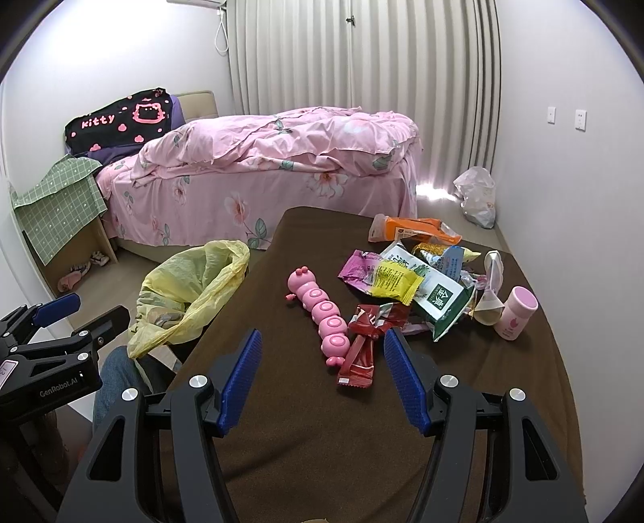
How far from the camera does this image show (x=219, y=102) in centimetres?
214.5

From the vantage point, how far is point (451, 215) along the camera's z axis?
1.730m

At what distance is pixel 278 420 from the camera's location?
20.4 cm

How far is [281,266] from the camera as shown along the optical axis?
389mm

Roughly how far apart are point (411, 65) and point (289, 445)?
2483 mm

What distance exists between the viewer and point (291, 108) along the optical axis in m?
2.157

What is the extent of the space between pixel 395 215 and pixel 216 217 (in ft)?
1.947

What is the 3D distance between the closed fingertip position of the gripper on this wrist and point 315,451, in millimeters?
138

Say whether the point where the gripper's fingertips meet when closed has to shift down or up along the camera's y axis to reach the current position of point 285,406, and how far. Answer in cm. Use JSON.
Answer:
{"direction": "down", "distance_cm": 9.8}

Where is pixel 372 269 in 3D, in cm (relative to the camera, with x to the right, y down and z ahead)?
(6.8, 0.0, 33.8)

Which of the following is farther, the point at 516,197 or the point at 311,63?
the point at 311,63

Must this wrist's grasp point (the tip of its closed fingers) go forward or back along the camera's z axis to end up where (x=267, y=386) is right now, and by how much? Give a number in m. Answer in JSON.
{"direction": "forward", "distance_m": 0.103}

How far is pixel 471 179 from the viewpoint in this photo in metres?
1.563

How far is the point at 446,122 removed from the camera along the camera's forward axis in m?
1.710

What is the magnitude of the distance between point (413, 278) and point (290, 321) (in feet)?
0.530

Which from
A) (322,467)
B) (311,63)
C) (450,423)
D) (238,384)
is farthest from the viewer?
(311,63)

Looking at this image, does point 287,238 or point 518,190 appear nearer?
point 287,238

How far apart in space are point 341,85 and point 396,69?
545 mm

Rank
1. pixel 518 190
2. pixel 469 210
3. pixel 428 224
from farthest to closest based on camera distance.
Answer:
pixel 469 210 → pixel 518 190 → pixel 428 224

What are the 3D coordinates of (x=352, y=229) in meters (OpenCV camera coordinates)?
(0.061, -0.082, 0.498)

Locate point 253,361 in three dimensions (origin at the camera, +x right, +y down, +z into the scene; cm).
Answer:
(-3.0, 4.0, 10.2)

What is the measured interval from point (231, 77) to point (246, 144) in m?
2.484

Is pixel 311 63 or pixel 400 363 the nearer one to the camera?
pixel 400 363

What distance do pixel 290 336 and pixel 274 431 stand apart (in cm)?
11.7

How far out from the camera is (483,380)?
0.779 feet

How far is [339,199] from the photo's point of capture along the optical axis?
23.94 inches

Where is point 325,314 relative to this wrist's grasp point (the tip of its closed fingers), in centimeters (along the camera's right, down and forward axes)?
(0.2, 1.5, 15.8)
